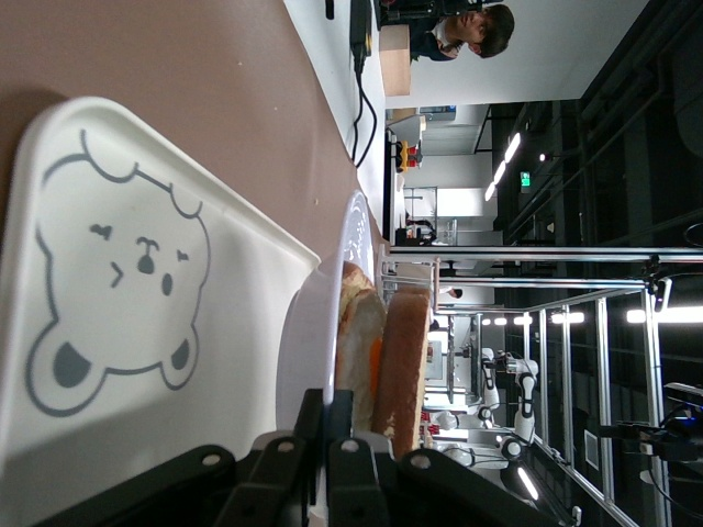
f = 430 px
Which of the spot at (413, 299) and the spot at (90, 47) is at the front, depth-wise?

Looks like the spot at (90, 47).

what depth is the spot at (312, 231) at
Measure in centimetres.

The spot at (312, 231) sits about 49.1 cm away.

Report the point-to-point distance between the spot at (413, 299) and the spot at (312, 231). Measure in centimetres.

approx 29.7 cm

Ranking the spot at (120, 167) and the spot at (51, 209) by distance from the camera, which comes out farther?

Farther: the spot at (120, 167)

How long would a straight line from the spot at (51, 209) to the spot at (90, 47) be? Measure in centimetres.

That's roughly 6.7 cm.

